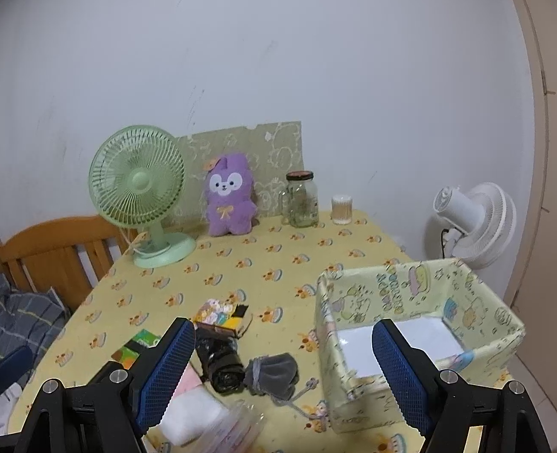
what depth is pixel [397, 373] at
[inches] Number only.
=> 3.1
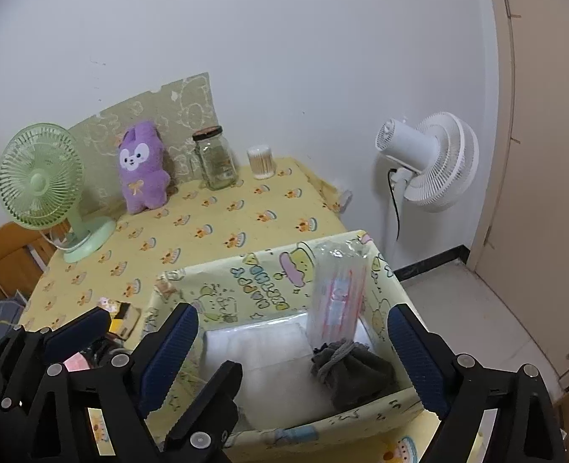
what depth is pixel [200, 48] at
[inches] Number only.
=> 19.7
